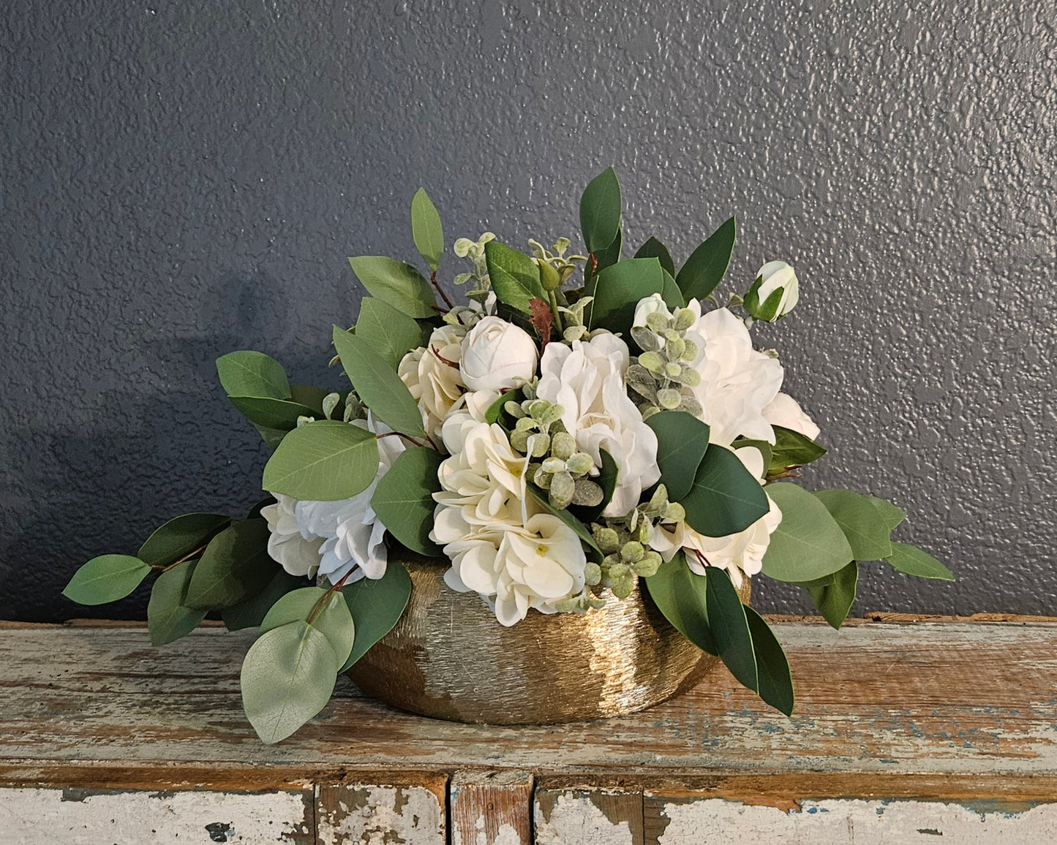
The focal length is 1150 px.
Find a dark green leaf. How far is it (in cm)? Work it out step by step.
Location: (323, 462)
Edges: (264, 474), (377, 450)
Size in pixels = √((377 − 264)² + (474 − 450)²) = 116 px
True size ≈ 6.5 cm
Distance = focal length × true size / size in pixels = 1150 × 6.5 / 116 = 64.4 cm
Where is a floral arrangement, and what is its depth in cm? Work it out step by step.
Location: (521, 467)
Edges: (71, 581), (807, 417)
Size in pixels = √((807 − 71)² + (581 − 417)²) = 754 px
True size ≈ 44.2 cm
Distance = focal length × true size / size in pixels = 1150 × 44.2 / 754 = 67.4 cm
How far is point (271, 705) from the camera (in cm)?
65.8
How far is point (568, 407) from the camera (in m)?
0.649
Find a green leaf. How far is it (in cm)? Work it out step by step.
Location: (287, 679)
Edges: (261, 738), (311, 626)
Size in pixels = √((311 − 261)² + (738 − 626)²) = 123 px
True size ≈ 7.1 cm
Distance = focal length × true size / size in pixels = 1150 × 7.1 / 123 = 66.4 cm
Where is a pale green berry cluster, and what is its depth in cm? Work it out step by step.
Location: (665, 363)
Edges: (664, 410), (666, 315)
Size in pixels = √((666 − 664)² + (410 − 315)²) = 95 px
True size ≈ 5.4 cm
Distance = focal length × true size / size in pixels = 1150 × 5.4 / 95 = 65.4 cm
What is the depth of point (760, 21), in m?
0.956
